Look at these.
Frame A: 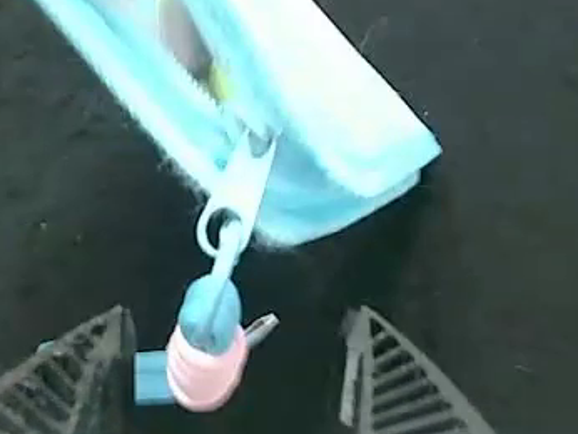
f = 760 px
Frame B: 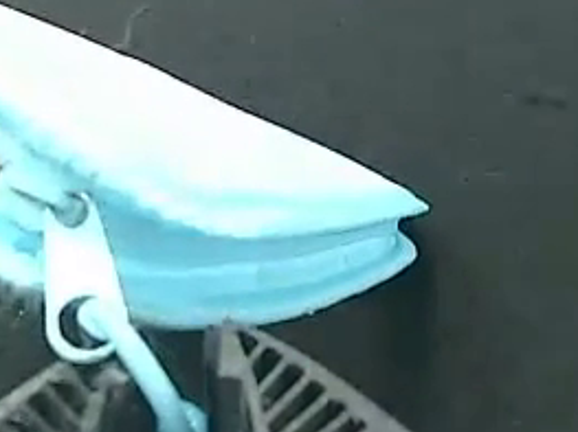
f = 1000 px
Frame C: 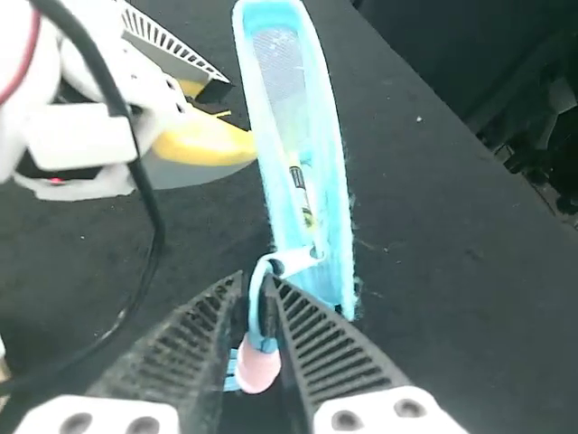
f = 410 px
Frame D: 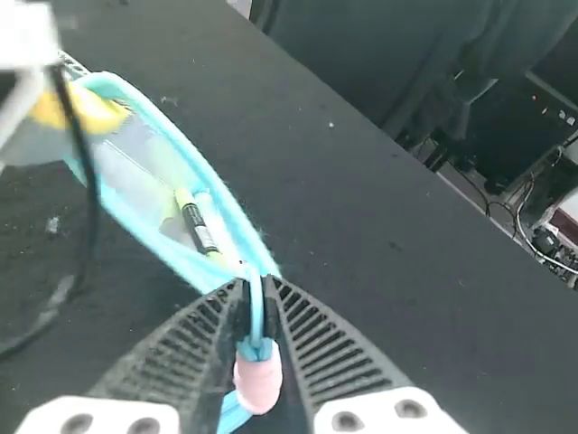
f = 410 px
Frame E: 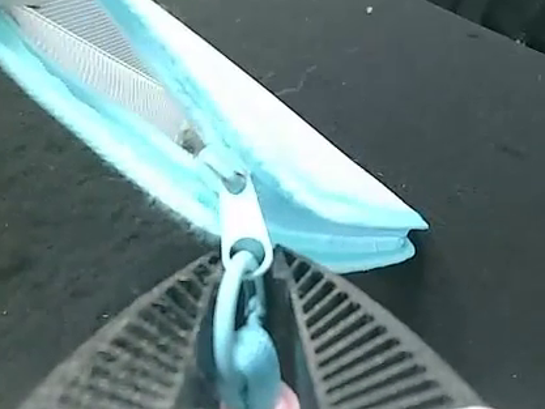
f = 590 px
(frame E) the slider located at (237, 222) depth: 13 cm
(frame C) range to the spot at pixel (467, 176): 44 cm
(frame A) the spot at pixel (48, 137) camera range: 28 cm
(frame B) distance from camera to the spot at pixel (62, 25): 39 cm
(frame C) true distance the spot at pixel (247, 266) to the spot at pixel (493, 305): 23 cm
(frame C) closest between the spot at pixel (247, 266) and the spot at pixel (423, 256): the spot at pixel (247, 266)
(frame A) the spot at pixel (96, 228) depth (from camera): 27 cm
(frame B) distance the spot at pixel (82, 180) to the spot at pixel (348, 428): 6 cm
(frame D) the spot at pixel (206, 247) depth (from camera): 16 cm
